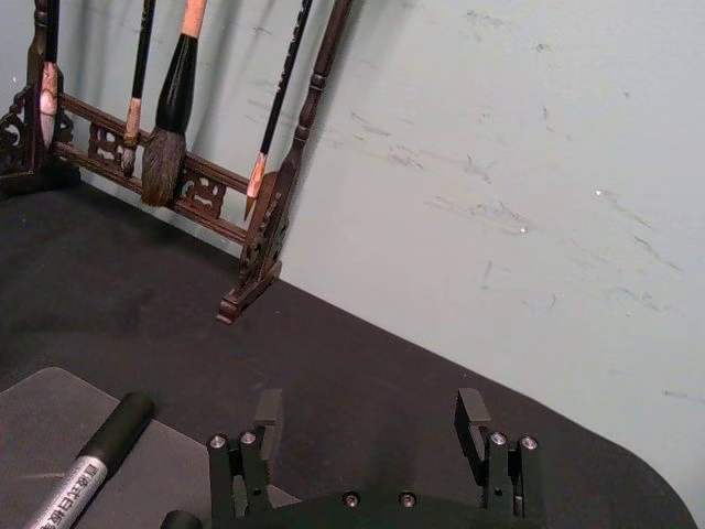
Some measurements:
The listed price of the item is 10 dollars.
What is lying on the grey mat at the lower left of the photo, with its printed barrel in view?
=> A marker with a black cap
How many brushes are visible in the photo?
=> There are four brushes visible.
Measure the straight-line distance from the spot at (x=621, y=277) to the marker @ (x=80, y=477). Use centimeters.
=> It comes to 39.5 cm.
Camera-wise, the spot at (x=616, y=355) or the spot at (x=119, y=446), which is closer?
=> Should be the spot at (x=119, y=446).
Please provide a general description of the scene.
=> A carved dark wooden rack with hanging brushes stands on a black surface against a pale, scuffed wall. A silver and black pen-like object lies on a grey mat at the lower left. The black jaws of a gripper are visible along the bottom edge.
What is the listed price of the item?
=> The listed price of the item is 10 dollars.
